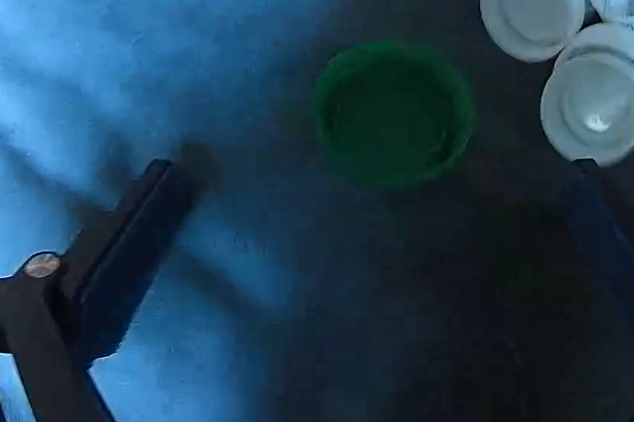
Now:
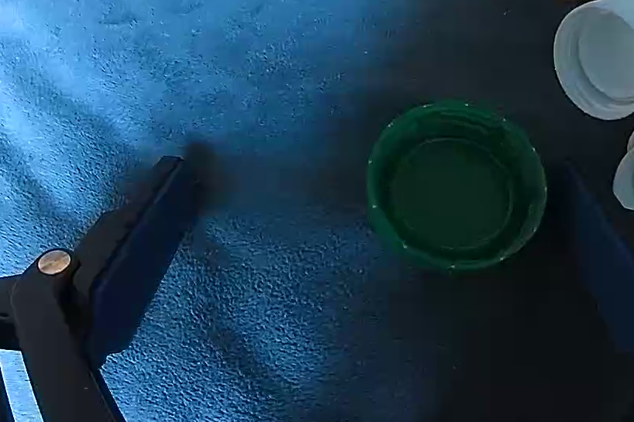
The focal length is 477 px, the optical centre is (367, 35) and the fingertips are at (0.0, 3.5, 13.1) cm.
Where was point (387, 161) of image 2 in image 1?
[330, 93]
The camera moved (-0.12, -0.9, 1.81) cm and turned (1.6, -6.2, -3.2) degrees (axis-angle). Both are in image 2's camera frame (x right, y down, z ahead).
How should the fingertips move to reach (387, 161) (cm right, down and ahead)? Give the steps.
In image 1: (330, 93)
Lens distortion: small
Without the rotation = (330, 93) rotated by (-1.6, 6.2, 3.2) degrees = (378, 106)
Parallax in y = 106 - 161 = -55 px
Pixels from centre = 106 - 35 = 71 px
Depth = (focal length * move down - pixels from centre * move ahead) / parallax = (477 * (-0.9) - 71 * 1.81) / (-55) = (-429.3 - 128.51) / (-55) = -557.81 / (-55) = 10.1 cm
Right of the camera = (x - centre x) * depth / focal length = (387 - 367) * 10.1 / 477 = 0.4 cm
Down from the camera = (y - centre y) * depth / focal length = (161 - 35) * 10.1 / 477 = 2.7 cm
Offset = (right, down, depth) - fingertips = (0.4, 2.7, 10.1) - (0.0, 3.5, 13.1) = (0.4, -0.8, -3.0) cm
Is that point where the fingertips would close? maybe
